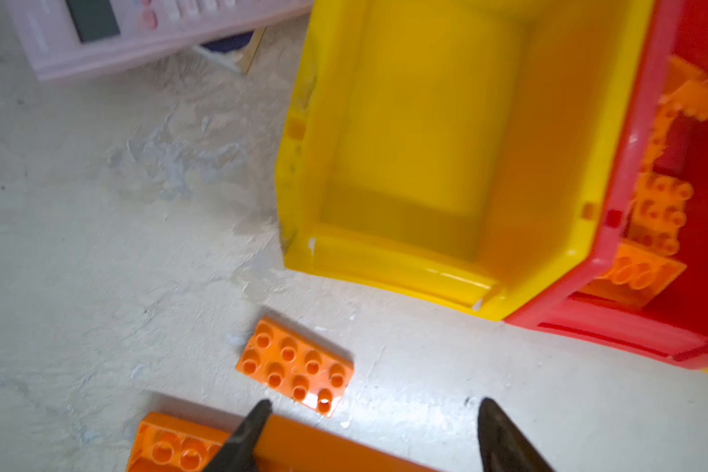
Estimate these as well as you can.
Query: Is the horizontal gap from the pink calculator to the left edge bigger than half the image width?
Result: no
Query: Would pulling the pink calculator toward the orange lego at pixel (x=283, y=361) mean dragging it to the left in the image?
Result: no
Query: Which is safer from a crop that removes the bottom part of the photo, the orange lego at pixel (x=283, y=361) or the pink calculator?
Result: the pink calculator
